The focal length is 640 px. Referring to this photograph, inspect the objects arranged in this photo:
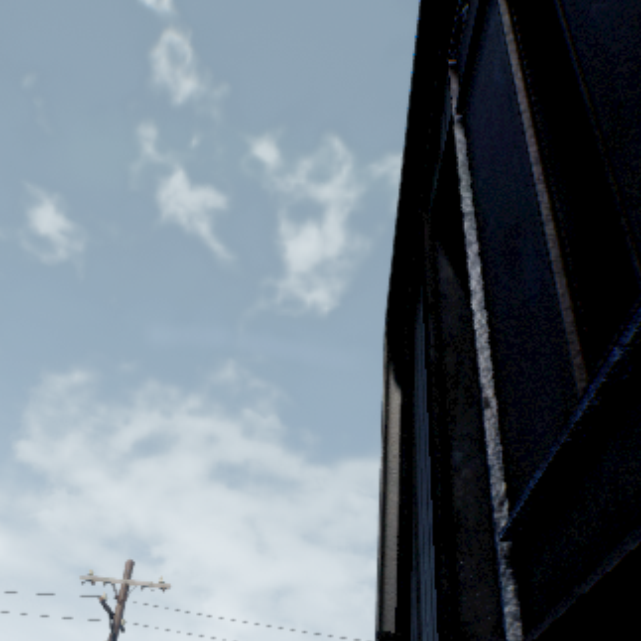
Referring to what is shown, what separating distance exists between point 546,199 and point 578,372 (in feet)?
4.12

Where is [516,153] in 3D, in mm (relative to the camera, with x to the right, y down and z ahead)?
(1218, -1016, 4758)

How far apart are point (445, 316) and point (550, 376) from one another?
171 inches

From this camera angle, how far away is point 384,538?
9144 mm

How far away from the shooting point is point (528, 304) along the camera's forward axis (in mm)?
4096

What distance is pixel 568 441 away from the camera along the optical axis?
10.1ft

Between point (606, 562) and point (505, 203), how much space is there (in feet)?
9.68

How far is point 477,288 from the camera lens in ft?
17.4

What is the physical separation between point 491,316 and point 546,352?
128 cm

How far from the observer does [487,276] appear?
17.1ft

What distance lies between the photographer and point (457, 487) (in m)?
6.33

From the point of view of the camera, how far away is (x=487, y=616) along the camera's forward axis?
5455mm

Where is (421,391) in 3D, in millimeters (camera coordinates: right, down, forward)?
(1316, 1031, 8973)

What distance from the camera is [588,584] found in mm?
2605

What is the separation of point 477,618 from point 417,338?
4.92 m

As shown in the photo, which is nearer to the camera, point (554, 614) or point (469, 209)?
point (554, 614)

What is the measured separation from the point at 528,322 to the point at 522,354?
19 centimetres

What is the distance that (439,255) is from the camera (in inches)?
339

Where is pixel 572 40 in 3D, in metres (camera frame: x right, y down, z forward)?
(1.22, -1.36, 3.89)
